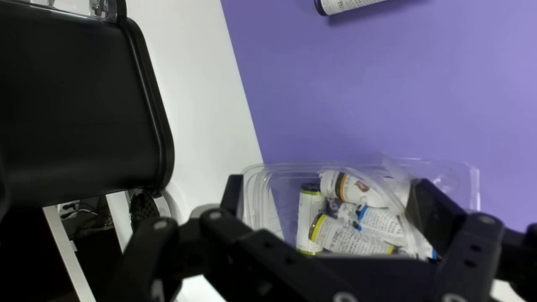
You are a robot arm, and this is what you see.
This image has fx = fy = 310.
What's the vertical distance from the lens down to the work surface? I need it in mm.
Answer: 258
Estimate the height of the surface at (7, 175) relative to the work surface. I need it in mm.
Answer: 186
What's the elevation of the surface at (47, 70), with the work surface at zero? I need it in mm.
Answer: 126
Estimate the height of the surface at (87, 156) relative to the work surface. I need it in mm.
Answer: 107
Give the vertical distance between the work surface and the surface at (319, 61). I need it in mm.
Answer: 0
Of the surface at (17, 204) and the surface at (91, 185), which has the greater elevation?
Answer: surface at (17, 204)
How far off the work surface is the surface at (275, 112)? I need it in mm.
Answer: 0
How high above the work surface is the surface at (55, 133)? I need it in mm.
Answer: 135
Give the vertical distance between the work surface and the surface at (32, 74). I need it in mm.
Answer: 143
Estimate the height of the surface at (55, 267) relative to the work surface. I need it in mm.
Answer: 135
